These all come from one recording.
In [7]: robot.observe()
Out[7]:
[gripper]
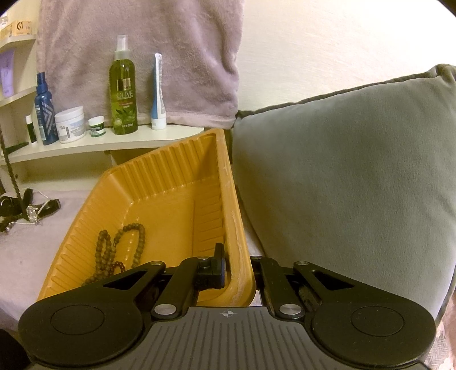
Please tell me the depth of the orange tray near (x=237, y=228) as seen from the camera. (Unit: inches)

about 4.9 inches

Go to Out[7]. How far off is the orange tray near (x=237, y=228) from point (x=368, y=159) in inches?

about 5.2 inches

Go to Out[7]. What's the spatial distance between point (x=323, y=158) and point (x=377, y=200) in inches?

about 2.7 inches

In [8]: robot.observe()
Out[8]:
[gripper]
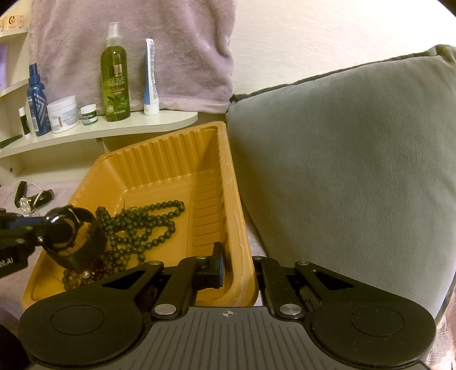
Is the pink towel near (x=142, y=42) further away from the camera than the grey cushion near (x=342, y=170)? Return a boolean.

true

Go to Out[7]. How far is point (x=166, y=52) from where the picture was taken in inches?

about 11.6 inches

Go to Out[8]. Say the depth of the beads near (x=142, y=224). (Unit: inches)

about 8.9 inches

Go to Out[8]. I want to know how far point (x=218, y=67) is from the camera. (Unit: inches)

about 12.6 inches

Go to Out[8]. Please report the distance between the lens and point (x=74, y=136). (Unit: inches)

about 11.0 inches

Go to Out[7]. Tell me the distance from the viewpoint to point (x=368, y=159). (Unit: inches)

about 6.2 inches

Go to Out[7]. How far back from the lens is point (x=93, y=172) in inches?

about 15.8 inches

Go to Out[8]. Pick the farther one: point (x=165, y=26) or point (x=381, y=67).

point (x=165, y=26)

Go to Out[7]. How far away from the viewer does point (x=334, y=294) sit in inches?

about 2.3 inches

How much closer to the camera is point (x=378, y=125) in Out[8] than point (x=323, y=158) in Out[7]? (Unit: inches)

2.2 inches

